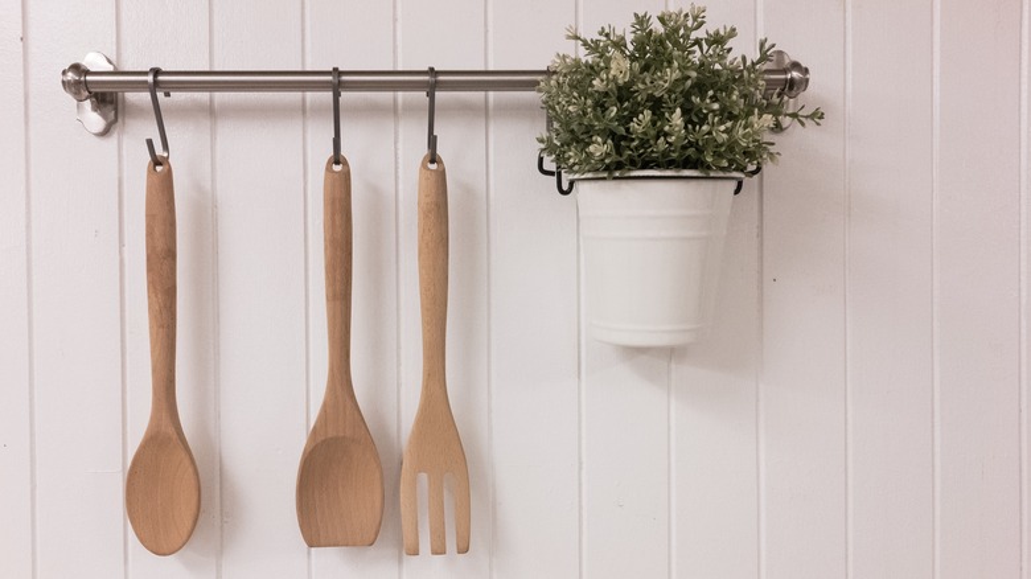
How much distance separates the camera from the light wooden utensil at x=432, y=401?
about 90.7 centimetres
The spoon bowl at x=163, y=492 — depth?
about 91.4 centimetres
Estimate, in the real 3D scene, the distance from the black s-hook at x=157, y=118 to the spoon bowl at x=163, y=492.
about 29.1 centimetres
Estimate the distance from the camera to the black s-hook at x=157, y=118.
about 89.6 centimetres
At what distance from the camera does the stainless steel rod appear?
about 89.5 centimetres
how far between the stainless steel rod at x=315, y=81 and the light wooden utensil at x=432, y=401
about 26.2 centimetres
I'm wondering how far pixel x=773, y=317 is from the white bucket planter at x=652, y=253.
about 16.5 centimetres
What depth would a depth sensor at the camera report for the white bucket planter?
about 85.0 centimetres
